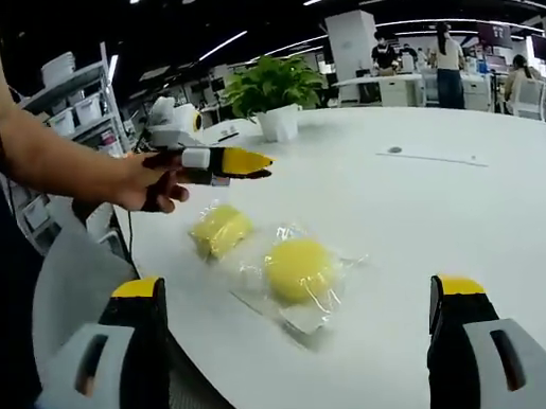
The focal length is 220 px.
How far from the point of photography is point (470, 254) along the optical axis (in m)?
0.197

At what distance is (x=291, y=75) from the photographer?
2.217 ft

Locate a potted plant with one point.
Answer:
(271, 95)

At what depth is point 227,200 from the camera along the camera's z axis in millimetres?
515

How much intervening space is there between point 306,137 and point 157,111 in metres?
0.611

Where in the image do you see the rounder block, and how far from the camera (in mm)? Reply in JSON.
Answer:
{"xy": [300, 269], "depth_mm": 234}

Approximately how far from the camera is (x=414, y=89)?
2.401m

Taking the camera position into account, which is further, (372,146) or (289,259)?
(372,146)

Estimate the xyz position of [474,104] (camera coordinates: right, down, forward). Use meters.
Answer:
(2.504, -1.205, 1.721)

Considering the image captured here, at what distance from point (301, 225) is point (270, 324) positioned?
18.0cm

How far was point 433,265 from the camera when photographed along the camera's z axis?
0.215m

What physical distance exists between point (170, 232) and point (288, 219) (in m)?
0.272

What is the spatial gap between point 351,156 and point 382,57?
408.0 cm

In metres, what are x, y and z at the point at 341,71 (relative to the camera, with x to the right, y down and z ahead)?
(1.735, -3.457, 4.867)

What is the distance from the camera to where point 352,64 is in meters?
4.563

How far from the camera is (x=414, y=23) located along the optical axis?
3.749m

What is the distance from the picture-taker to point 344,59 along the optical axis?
4.646m

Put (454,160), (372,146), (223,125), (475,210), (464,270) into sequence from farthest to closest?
(223,125)
(372,146)
(454,160)
(475,210)
(464,270)

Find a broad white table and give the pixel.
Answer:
[509,219]

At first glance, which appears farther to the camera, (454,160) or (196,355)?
(454,160)
